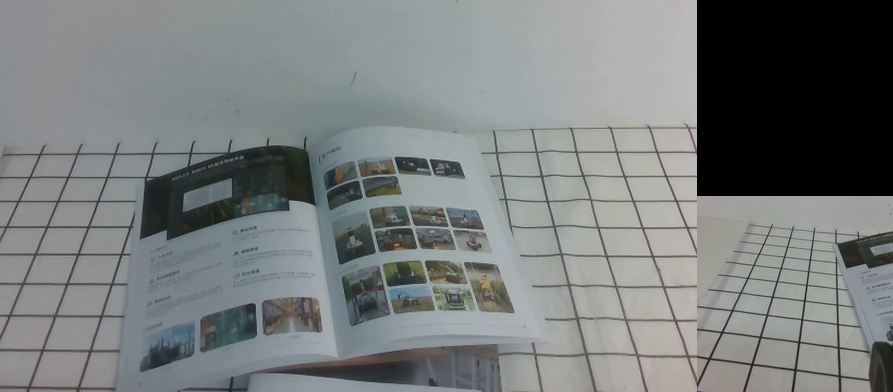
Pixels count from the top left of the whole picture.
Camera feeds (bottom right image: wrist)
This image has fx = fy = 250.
[request] what depth is pixel (725, 278) at
Report lengths in cm. Leave out the unit.
[reply] 44.0
[request] Estimate the true distance between the banner sheet @ (885, 281) and pixel (774, 321). Report lengths in cm. Leave out the unit.
[reply] 20.9
[request] Range to pixel (756, 294) (cm)? Leave out the unit.
[reply] 40.8
[request] Seen from the camera, which is farther off, the banner sheet @ (885, 281) or pixel (747, 342)?
[reply] banner sheet @ (885, 281)
[request] Report the depth value at pixel (774, 321). Report lengths in cm. Leave out the unit.
[reply] 36.2
